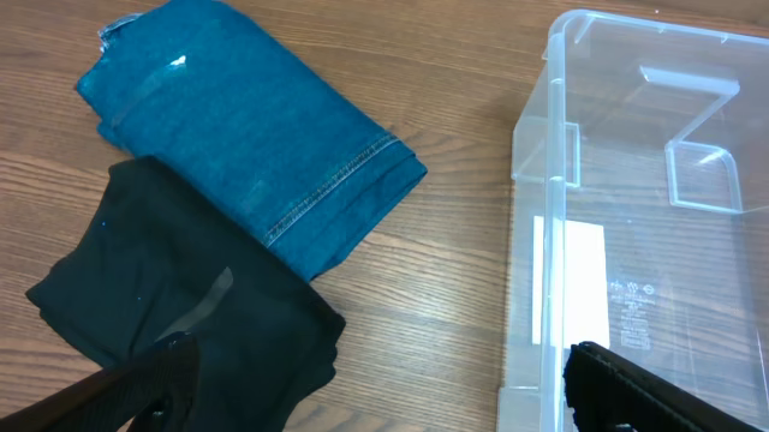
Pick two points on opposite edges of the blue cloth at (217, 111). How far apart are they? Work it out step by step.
Real size ≈ 31.5 cm
Edge pixels: (111, 25), (368, 232)
Apparent size = sqrt((368 - 111)^2 + (232 - 25)^2) = 330 px
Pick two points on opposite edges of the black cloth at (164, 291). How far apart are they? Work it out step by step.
Real size ≈ 22.6 cm
Edge pixels: (88, 230), (300, 400)
Apparent size = sqrt((300 - 88)^2 + (400 - 230)^2) = 272 px
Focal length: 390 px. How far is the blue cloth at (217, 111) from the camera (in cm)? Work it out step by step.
Depth = focal length * real size / apparent size = 390 * 31.5 / 330 = 37.2 cm
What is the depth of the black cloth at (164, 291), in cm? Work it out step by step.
Depth = focal length * real size / apparent size = 390 * 22.6 / 272 = 32.4 cm
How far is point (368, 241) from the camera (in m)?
0.380
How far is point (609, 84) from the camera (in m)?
0.357
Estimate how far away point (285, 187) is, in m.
0.340
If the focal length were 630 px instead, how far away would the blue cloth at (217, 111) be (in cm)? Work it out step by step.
Depth = focal length * real size / apparent size = 630 * 31.5 / 330 = 60.1 cm
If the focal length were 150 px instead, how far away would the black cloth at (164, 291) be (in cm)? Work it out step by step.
Depth = focal length * real size / apparent size = 150 * 22.6 / 272 = 12.5 cm
